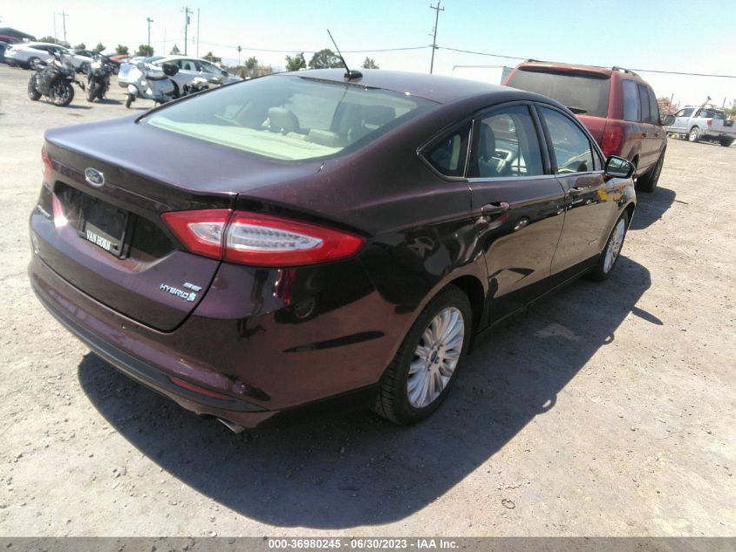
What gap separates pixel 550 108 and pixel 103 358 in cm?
323

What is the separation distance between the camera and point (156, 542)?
83.0 inches

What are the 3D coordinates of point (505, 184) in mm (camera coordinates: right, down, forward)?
(764, -509, 3174)

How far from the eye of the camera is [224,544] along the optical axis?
2134 millimetres

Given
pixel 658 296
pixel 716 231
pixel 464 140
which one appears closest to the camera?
pixel 464 140

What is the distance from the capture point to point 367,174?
2.35 metres

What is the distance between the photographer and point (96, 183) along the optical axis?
2339 mm

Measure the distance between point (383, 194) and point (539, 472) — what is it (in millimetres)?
1553

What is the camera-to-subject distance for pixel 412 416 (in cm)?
285

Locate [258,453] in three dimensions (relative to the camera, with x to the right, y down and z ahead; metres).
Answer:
(-0.51, 0.82, 2.64)

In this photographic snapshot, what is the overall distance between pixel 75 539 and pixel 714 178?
15.2 meters

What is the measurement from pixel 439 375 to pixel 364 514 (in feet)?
2.88

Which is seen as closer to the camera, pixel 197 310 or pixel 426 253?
pixel 197 310

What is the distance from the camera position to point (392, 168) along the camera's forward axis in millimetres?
2463

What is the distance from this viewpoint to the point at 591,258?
4947mm

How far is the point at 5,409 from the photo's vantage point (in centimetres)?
267

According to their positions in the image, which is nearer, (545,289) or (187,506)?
(187,506)

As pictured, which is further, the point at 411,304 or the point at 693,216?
the point at 693,216

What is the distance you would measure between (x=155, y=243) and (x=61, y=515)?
1.09 m

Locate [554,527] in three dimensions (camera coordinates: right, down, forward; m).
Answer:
(0.79, 1.07, 2.43)

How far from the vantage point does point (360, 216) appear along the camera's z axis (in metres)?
2.22

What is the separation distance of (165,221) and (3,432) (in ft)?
4.34

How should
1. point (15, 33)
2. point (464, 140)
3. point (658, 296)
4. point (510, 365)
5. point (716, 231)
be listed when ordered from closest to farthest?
point (464, 140)
point (510, 365)
point (658, 296)
point (716, 231)
point (15, 33)
